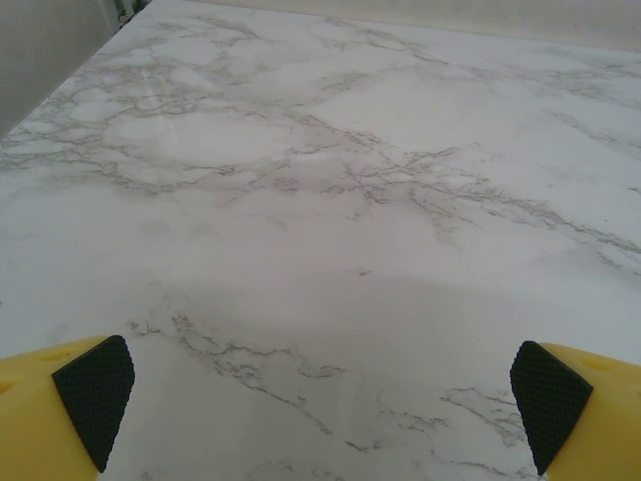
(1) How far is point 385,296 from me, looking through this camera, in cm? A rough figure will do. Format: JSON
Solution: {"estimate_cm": 19}
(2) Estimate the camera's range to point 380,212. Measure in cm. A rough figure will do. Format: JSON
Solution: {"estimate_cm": 22}
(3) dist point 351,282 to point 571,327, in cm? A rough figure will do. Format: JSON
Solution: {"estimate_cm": 10}
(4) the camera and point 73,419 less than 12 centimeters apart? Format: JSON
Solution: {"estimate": true}
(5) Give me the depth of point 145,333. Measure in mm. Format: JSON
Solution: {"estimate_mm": 172}
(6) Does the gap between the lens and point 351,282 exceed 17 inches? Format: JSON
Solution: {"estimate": false}
